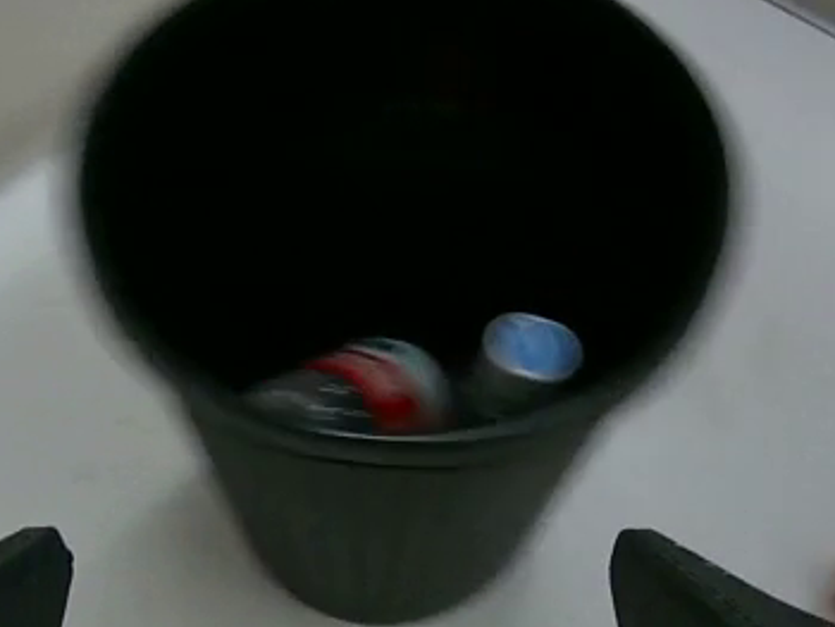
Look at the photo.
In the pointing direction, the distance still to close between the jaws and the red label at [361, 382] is 0.204m.
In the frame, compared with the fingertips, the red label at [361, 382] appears higher.
